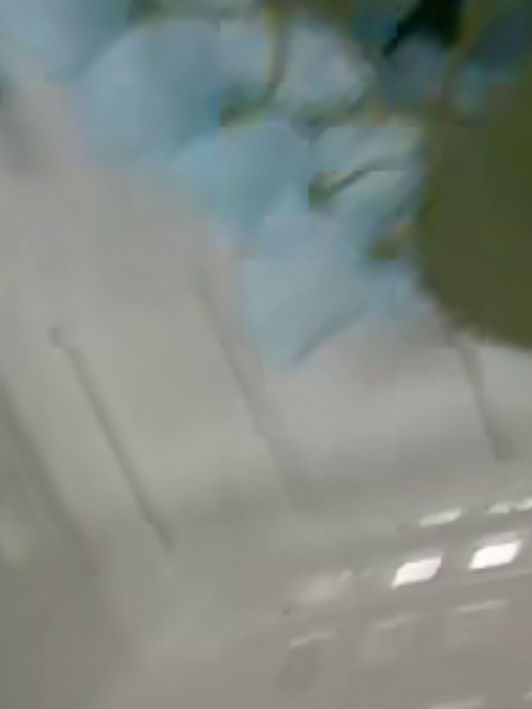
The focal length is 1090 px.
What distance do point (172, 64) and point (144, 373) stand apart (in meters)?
0.12

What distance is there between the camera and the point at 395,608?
11.55 inches

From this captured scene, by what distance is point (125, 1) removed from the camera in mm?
204

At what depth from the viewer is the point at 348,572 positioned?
30.3 cm

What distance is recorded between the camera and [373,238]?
0.714 feet

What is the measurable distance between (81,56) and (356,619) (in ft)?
0.55

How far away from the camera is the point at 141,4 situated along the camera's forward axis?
204 millimetres

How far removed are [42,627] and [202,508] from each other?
0.06 m

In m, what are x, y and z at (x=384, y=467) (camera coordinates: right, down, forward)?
(0.032, 0.031, 0.289)

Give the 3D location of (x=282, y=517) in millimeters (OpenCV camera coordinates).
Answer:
(5, 46, 305)

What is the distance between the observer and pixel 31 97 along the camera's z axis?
0.941ft

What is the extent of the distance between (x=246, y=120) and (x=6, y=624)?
0.524ft

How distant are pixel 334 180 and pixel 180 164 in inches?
1.16

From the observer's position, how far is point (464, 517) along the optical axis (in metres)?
0.28

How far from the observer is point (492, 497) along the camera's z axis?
0.28m

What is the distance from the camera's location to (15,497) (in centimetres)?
31.1

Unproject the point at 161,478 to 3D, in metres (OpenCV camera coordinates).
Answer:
(-0.030, 0.036, 0.314)
